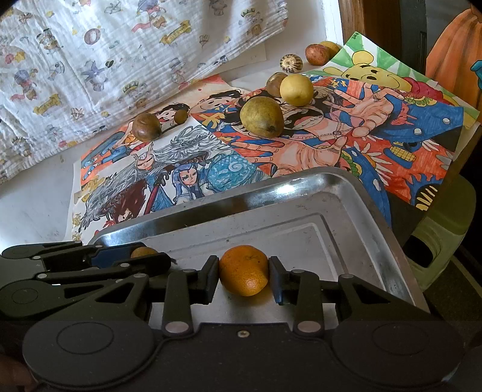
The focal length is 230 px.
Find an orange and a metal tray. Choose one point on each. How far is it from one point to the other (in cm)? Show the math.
Orange: at (243, 266), depth ≈ 12.8 cm
Metal tray: at (317, 218), depth ≈ 18.8 cm
Difference in the image plane ≈ 6.8 cm
Depth difference = 18.8 − 12.8 = 6.0 cm
Distance = √(difference in the image plane² + depth difference²) = √(6.8² + 6.0²) = 9.1 cm
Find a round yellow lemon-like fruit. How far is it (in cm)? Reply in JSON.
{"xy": [297, 90], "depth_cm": 30.5}
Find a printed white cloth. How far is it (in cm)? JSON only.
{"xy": [82, 65], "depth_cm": 28.8}
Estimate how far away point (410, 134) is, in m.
0.22
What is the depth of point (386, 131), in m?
0.24
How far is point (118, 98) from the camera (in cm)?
36.5
